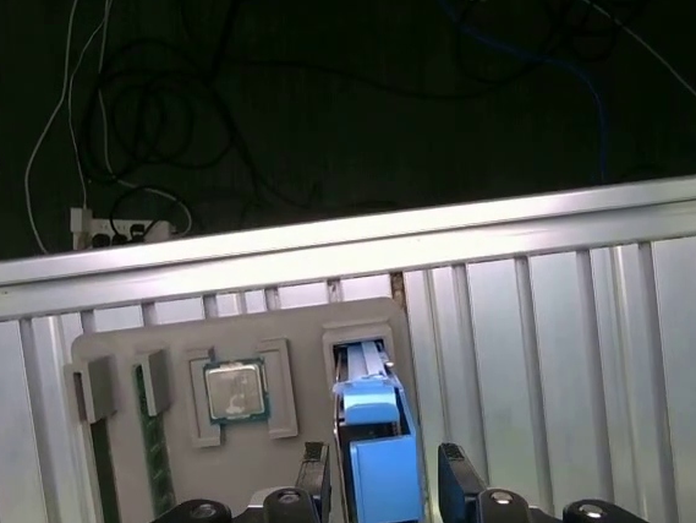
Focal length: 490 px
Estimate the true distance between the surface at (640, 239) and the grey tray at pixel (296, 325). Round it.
About 22 cm, straight-line.

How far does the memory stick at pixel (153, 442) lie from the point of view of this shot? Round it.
Roughly 28 cm.

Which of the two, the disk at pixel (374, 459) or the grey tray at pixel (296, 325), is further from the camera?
The farther one is the grey tray.

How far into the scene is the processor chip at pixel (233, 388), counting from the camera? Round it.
The depth is 29 cm.

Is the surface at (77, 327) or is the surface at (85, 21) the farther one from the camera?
Probably the surface at (85, 21).

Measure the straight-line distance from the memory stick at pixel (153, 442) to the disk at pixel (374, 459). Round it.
That's roughly 19 cm.

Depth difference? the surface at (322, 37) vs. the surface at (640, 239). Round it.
The surface at (322, 37) is farther by 83 cm.

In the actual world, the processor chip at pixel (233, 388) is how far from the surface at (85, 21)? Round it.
~122 cm

